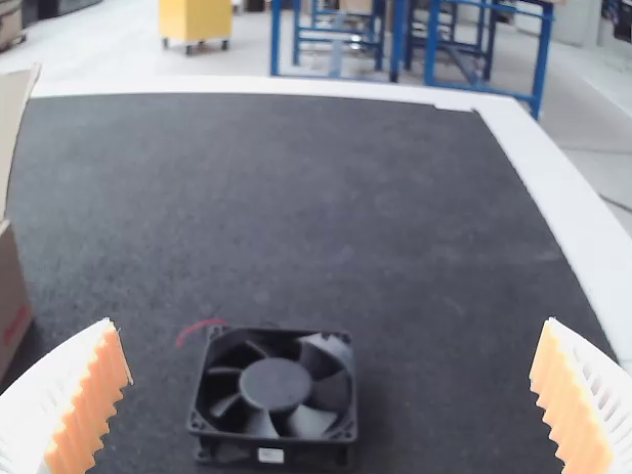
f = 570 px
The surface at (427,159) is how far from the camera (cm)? 73.0
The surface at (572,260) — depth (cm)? 51.7
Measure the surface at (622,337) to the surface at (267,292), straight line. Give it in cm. 30.5
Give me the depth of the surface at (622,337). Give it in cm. 40.8
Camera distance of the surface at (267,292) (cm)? 45.3
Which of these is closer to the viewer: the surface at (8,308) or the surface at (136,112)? surface at (8,308)
